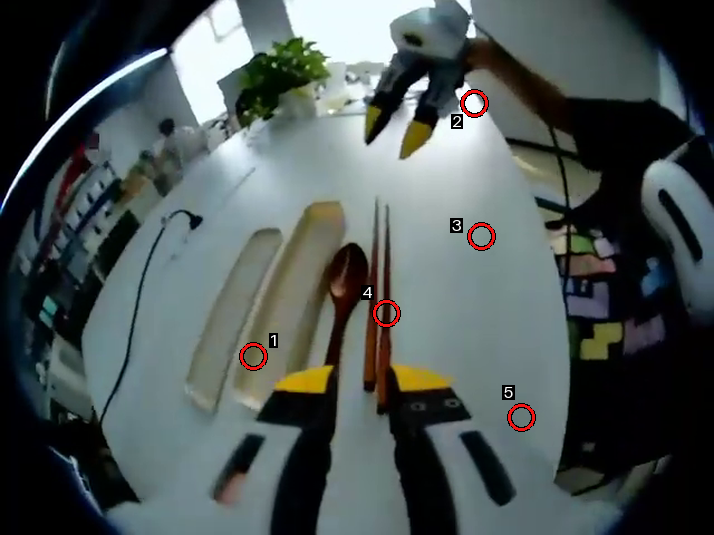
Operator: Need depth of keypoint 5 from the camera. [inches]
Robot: about 4.5 in
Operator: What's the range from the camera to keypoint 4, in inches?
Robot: about 7.7 in
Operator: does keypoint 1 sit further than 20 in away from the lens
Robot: no
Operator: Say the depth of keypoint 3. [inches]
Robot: about 8.9 in
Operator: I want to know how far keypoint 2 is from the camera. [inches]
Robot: about 22.3 in
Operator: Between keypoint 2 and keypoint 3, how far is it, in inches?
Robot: about 25.5 in
